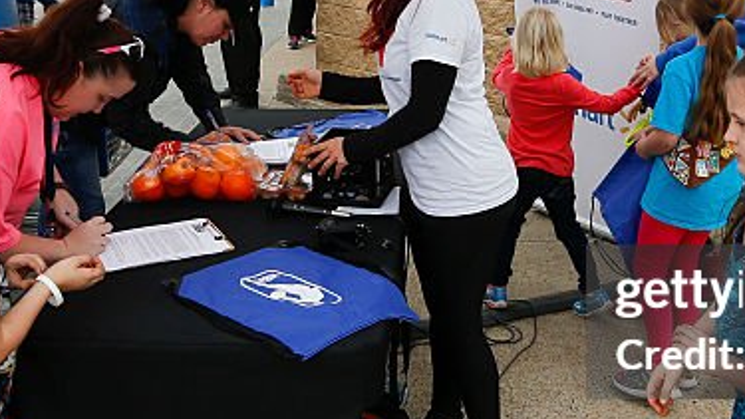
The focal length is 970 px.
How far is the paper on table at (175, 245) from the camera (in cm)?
255.1
